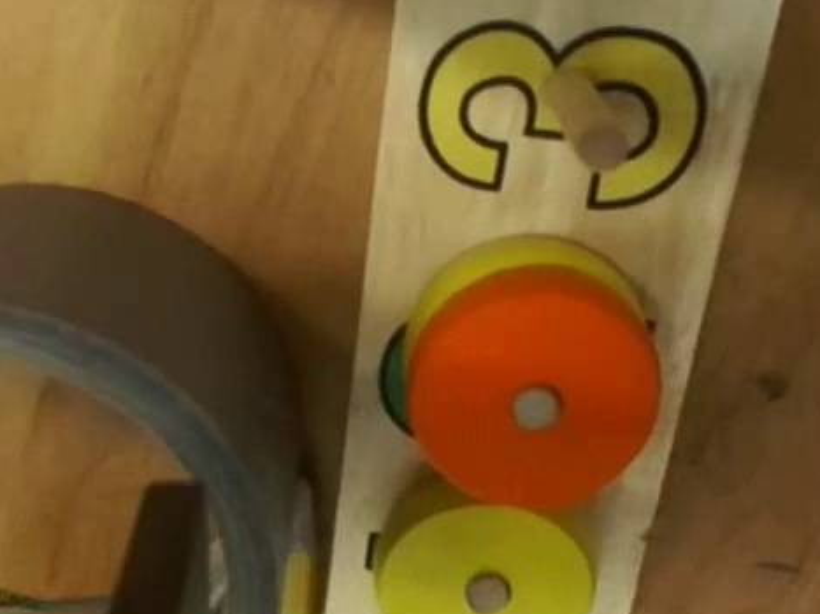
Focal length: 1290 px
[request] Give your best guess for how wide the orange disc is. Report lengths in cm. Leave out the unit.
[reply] 3.6
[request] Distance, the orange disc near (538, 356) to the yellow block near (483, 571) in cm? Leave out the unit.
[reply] 4.5
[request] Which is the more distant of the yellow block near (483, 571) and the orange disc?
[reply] yellow block
